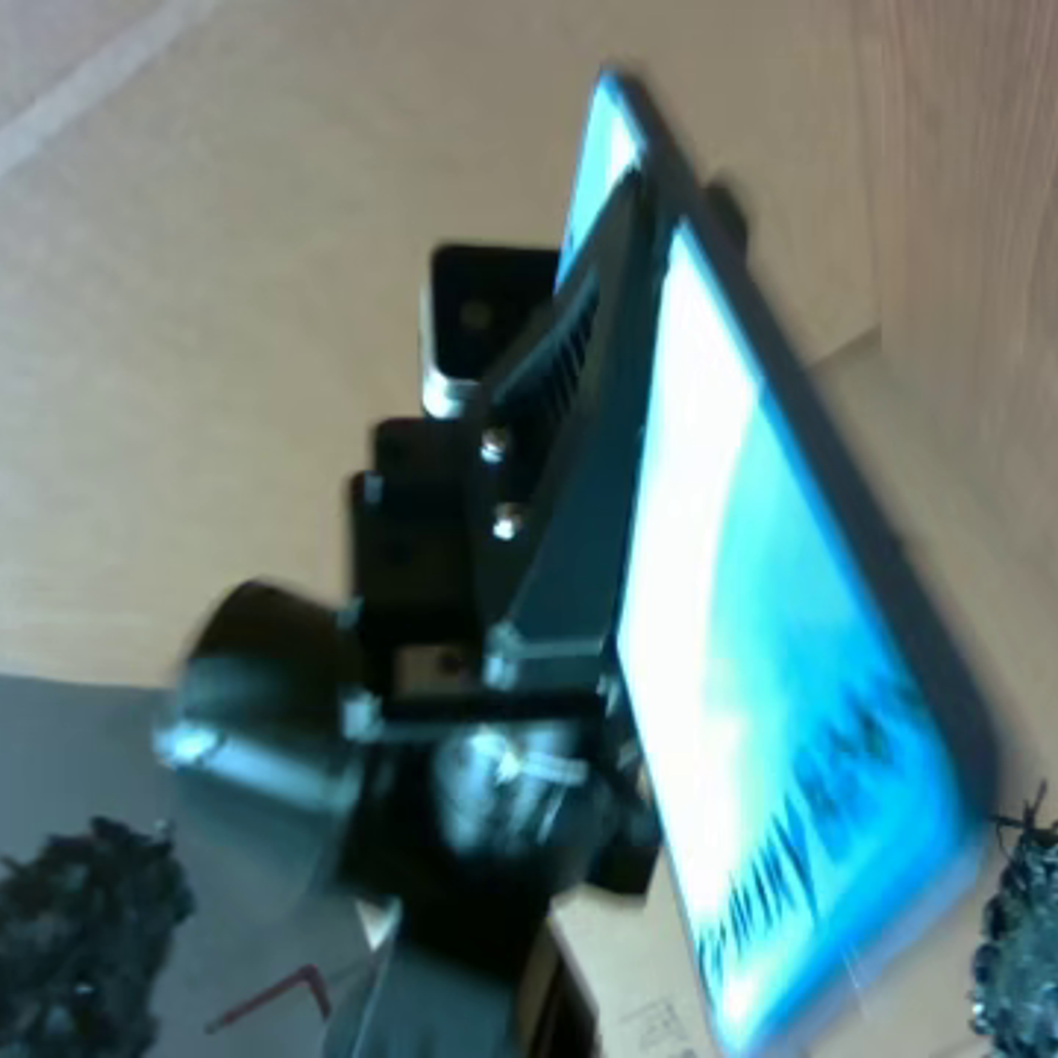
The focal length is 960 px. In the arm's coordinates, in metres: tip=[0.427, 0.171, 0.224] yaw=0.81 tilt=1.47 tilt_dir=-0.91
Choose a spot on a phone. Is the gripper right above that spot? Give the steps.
Phone: pixel (812, 718)
Going straight down, the gripper lands at: (804, 755)
Error right in the image ≈ -0.002 m
Error up in the image ≈ -0.002 m
Image right, in the arm's axes = (cos(yaw), sin(yaw)) = (cos(0.81), sin(0.81)) = (0.689, 0.724)
Image up, in the arm's axes = (-sin(yaw), cos(yaw)) = (-0.724, 0.689)
Move = error right × image right + error up × image up = -0.002 × (0.689, 0.724) + (-0.002) × (-0.724, 0.689) = (0.000, -0.003) m
Target = tip + move = (0.427, 0.171) + (0.000, -0.003) = (0.427, 0.168) m
Distance to move = √(0.000² + (-0.003)²) = 0.003 m
Lined up (within 0.02 m)? 0.003 < 0.02, so yes
